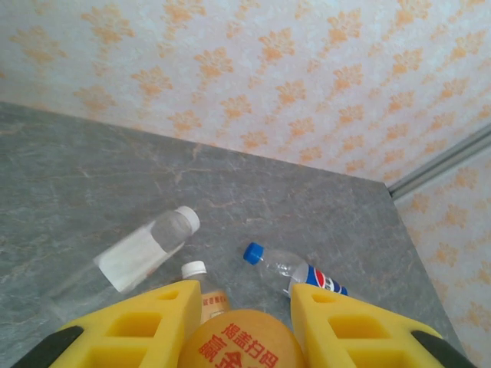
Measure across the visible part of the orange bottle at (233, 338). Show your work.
Actual size ≈ 2.6 cm
Edge pixels: (190, 338), (294, 338)
Apparent size = 294 − 190 = 104 px
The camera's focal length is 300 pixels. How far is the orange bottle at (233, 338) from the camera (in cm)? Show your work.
Depth = focal length × actual size ÷ apparent size = 300 × 2.6 ÷ 104 = 7.5 cm
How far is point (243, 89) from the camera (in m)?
0.483
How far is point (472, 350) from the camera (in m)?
0.646
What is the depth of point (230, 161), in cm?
57.7
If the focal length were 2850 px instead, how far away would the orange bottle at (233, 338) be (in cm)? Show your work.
Depth = focal length × actual size ÷ apparent size = 2850 × 2.6 ÷ 104 = 71.2 cm
